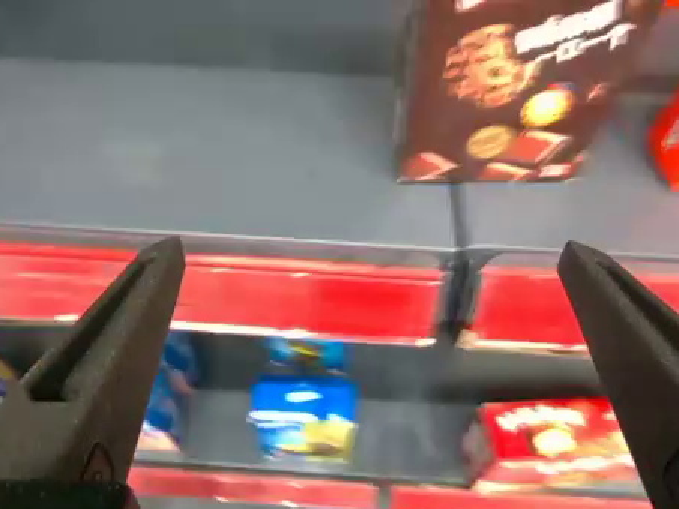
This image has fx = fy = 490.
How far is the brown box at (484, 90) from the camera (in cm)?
21.0
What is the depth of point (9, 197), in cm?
24.3
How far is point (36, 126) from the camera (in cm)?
27.8
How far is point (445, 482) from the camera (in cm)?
56.7
